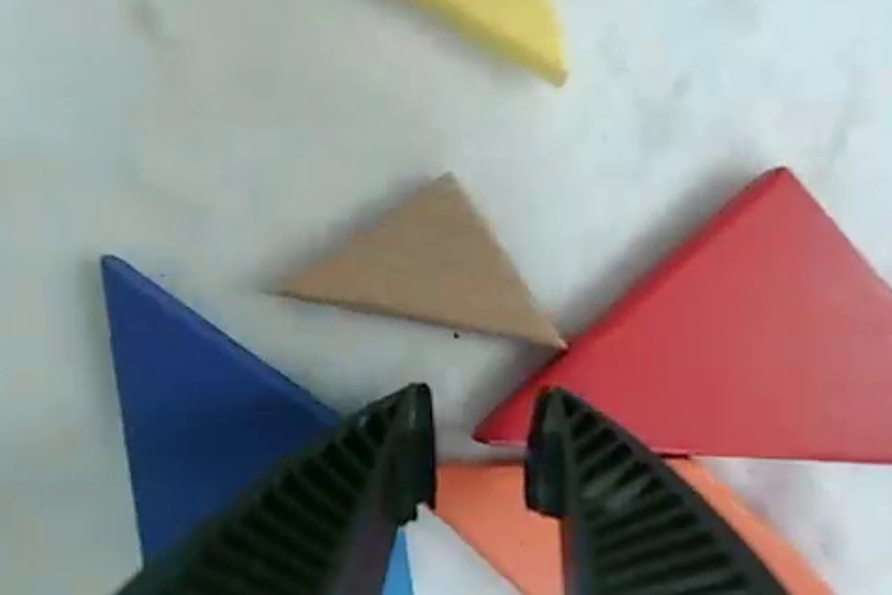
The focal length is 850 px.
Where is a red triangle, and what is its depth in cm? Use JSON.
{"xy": [762, 335], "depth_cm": 15.1}
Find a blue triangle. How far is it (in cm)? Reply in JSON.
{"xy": [199, 410], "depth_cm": 14.3}
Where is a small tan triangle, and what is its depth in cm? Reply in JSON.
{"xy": [423, 268], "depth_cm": 14.6}
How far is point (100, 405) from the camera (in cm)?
14.3
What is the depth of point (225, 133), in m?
0.147
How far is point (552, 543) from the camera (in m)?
0.150
